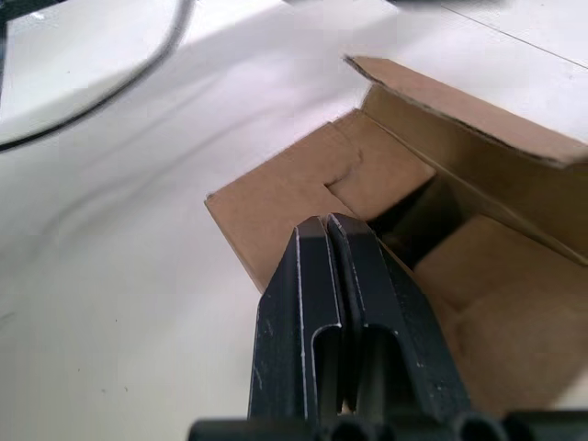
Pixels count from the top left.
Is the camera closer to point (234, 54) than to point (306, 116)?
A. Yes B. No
B

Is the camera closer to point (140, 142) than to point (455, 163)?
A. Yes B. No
B

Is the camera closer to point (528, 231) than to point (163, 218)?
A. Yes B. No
A

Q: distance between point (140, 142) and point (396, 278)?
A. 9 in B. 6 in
A

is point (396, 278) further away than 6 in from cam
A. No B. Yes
A

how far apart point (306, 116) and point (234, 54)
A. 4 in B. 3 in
A

